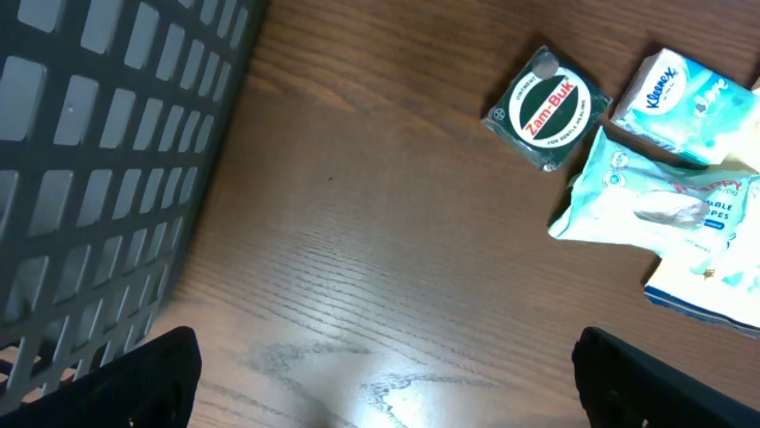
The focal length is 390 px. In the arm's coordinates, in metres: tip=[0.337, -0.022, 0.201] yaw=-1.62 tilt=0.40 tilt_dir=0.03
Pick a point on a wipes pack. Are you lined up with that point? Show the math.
Wipes pack: pixel (684, 107)
Where the gripper would land: (391, 241)
Error right in the image ≈ 0.197 m
Error up in the image ≈ 0.098 m
Image right, in the arm's axes = (cos(yaw), sin(yaw)) = (cos(-1.62), sin(-1.62)) = (-0.049, -0.999)
Image up, in the arm's axes = (-sin(yaw), cos(yaw)) = (0.999, -0.049)
Move = error right × image right + error up × image up = 0.197 × (-0.049, -0.999) + 0.098 × (0.999, -0.049) = (0.088, -0.202) m
Goal = tip + move = (0.337, -0.022) + (0.088, -0.202) = (0.425, -0.224) m
Length of the move = √(0.088² + (-0.202)²) = 0.220 m
Lined up (within 0.02 m)? 0.220 ≥ 0.02, so no
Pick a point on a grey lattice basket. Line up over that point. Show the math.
Grey lattice basket: pixel (122, 69)
Where the gripper would land: (391, 241)
Error right in the image ≈ -0.106 m
Error up in the image ≈ 0.088 m
Image right, in the arm's axes = (cos(yaw), sin(yaw)) = (cos(-1.62), sin(-1.62)) = (-0.049, -0.999)
Image up, in the arm's axes = (-sin(yaw), cos(yaw)) = (0.999, -0.049)
Move = error right × image right + error up × image up = -0.106 × (-0.049, -0.999) + 0.088 × (0.999, -0.049) = (0.093, 0.102) m
Goal = tip + move = (0.337, -0.022) + (0.093, 0.102) = (0.430, 0.080) m
Length of the move = √(0.093² + 0.102²) = 0.138 m
Lined up to begin with (within 0.02 m)? 0.138 ≥ 0.02, so no
